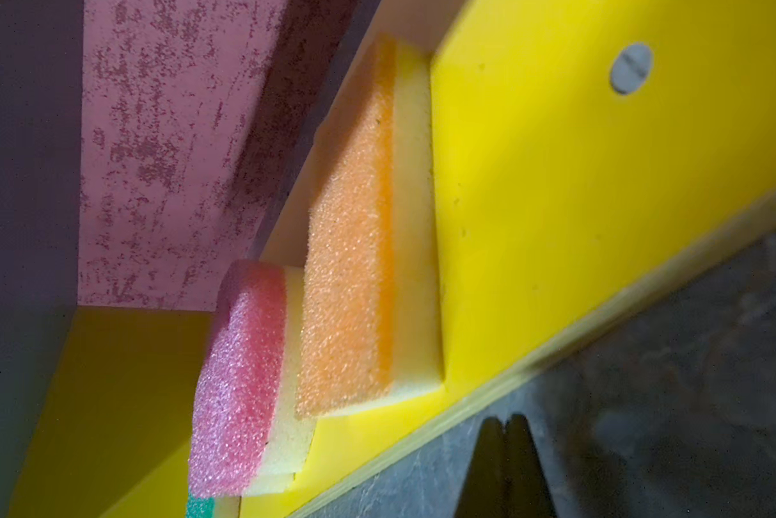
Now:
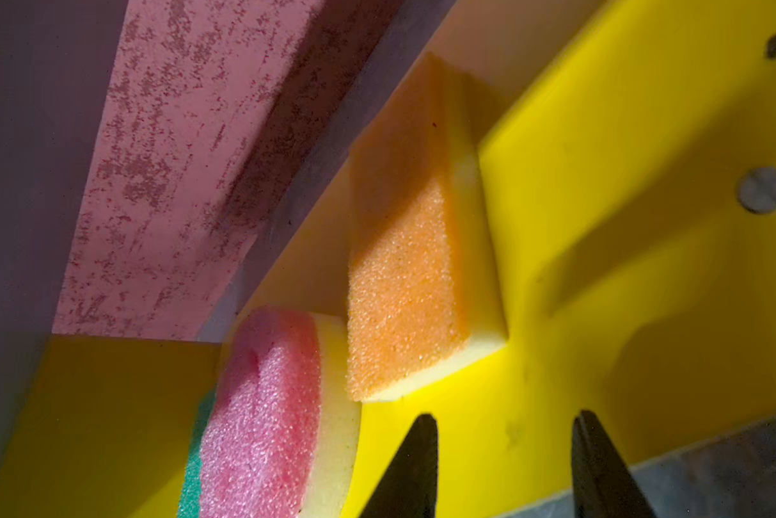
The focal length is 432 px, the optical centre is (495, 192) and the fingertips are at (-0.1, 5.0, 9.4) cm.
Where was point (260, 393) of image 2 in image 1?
[228, 336]
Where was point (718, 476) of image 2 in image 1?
[602, 369]
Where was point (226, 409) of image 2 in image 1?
[210, 357]
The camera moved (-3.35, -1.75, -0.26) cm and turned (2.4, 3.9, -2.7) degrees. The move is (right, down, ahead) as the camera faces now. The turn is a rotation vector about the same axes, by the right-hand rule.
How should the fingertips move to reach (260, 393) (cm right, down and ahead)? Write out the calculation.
Match in image 1: (228, 336)
Lens distortion: small
Corrected for the turn = (228, 336) rotated by (-2.4, -3.9, 2.7) degrees = (174, 349)
Parallax in x = 174 - 260 = -86 px
Pixels from centre = 174 - 495 = -321 px
Depth = (focal length * move right - pixels from centre * move ahead) / parallax = (432 * (-3.35) - (-321) * (-0.26)) / (-86) = (-1447.2 - 83.46) / (-86) = -1530.66 / (-86) = 17.8 cm
Right of the camera ≈ -9.7 cm
Down from the camera ≈ 7.8 cm
From the fingertips = (right, down, depth) - fingertips = (-9.7, 7.8, 17.8) - (-0.1, 5.0, 9.4) = (-9.6, 2.8, 8.4) cm
Between the fingers? no
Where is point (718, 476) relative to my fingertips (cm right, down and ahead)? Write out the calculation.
Match in image 1: (602, 369)
Lens distortion: small
Corrected for the turn = (602, 369) rotated by (-2.4, -3.9, 2.7) degrees = (564, 392)
Parallax in x = 564 - 718 = -154 px
Pixels from centre = 564 - 495 = 69 px
Depth = (focal length * move right - pixels from centre * move ahead) / parallax = (432 * (-3.35) - 69 * (-0.26)) / (-154) = (-1447.2 - (-17.94)) / (-154) = -1429.26 / (-154) = 9.3 cm
Right of the camera ≈ 4.8 cm
Down from the camera ≈ 5.7 cm
From the fingertips = (right, down, depth) - fingertips = (4.8, 5.7, 9.3) - (-0.1, 5.0, 9.4) = (4.9, 0.7, -0.1) cm
Between the fingers? maybe
